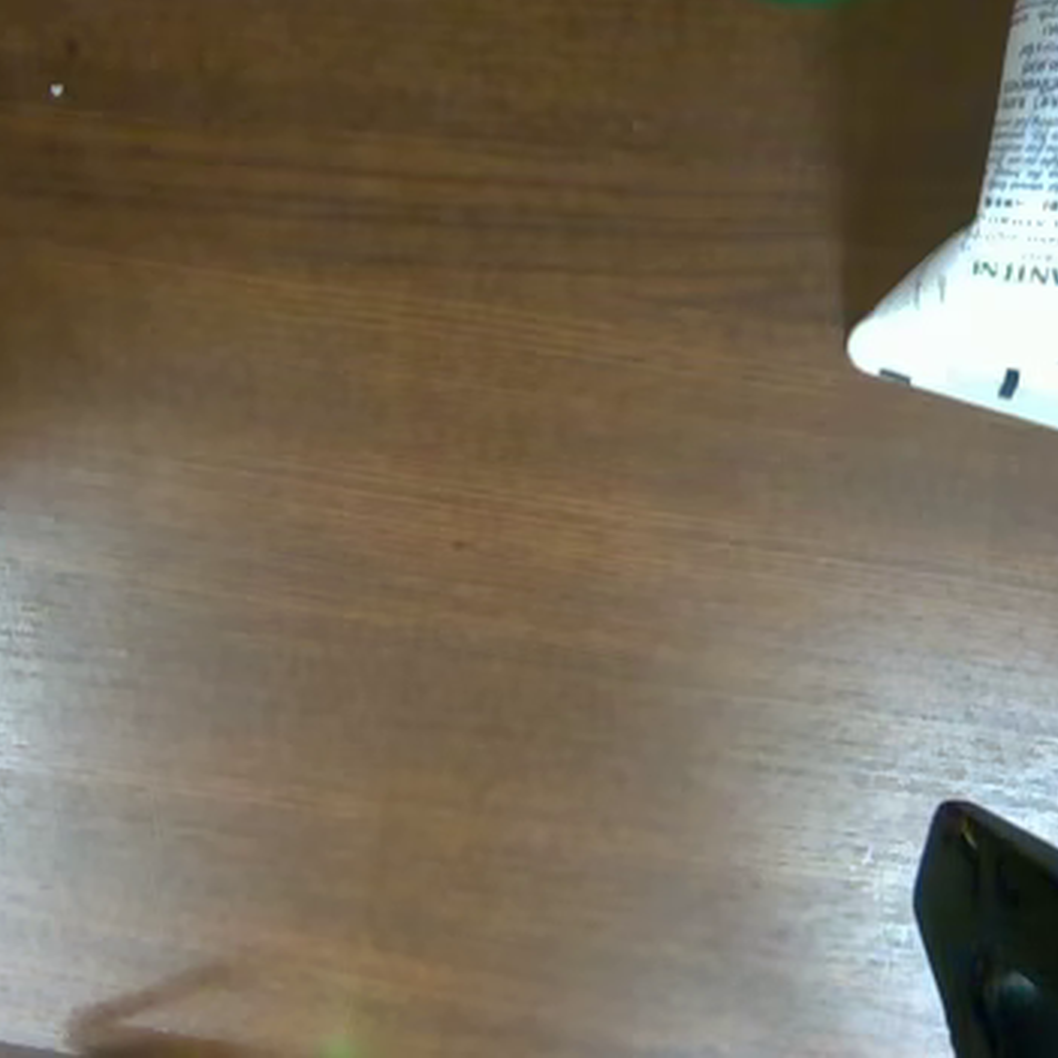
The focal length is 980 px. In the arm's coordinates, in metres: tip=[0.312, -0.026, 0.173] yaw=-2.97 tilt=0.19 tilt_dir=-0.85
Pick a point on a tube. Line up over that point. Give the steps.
Tube: pixel (1038, 321)
Spot straight below the gripper: (506, 447)
Gap right in the image ≈ 0.113 m
Gap up in the image ≈ 0.042 m
Image right, in the arm's axes = (cos(yaw), sin(yaw)) = (cos(-2.97), sin(-2.97)) = (-0.985, -0.171)
Image up, in the arm's axes = (-sin(yaw), cos(yaw)) = (0.171, -0.985)
Move = gap right · image right + gap up · image up = 0.113 · (-0.985, -0.171) + 0.042 · (0.171, -0.985) = (-0.104, -0.061) m
Target = tip + move = (0.312, -0.026) + (-0.104, -0.061) = (0.208, -0.087) m
Length of the move = √((-0.104)² + (-0.061)²) = 0.121 m
Lined up to begin with (within 0.02 m)? 0.121 ≥ 0.02, so no
